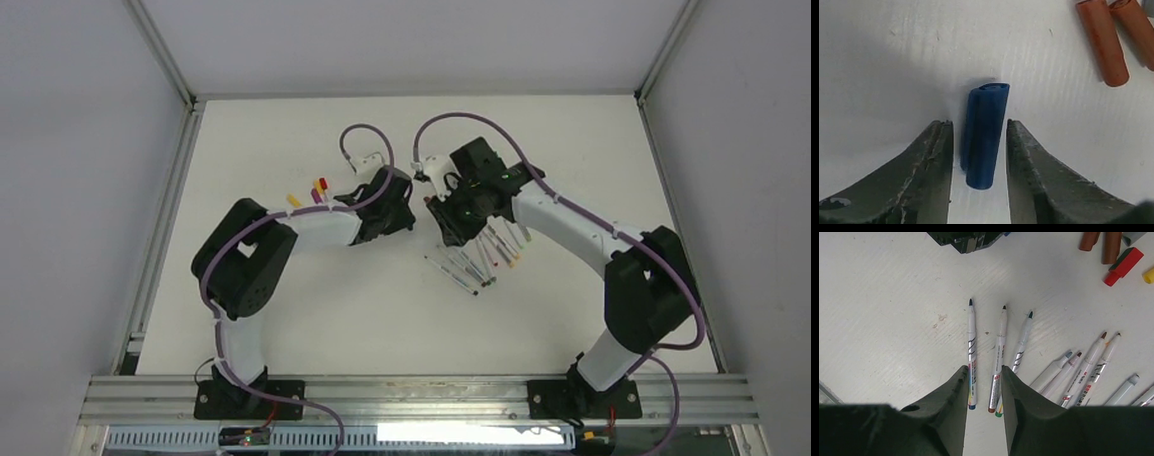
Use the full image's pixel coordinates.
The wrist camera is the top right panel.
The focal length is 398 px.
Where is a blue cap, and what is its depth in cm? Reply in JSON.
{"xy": [984, 118], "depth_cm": 15.0}
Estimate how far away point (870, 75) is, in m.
0.14
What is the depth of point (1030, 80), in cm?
16.5
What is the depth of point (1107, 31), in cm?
16.3
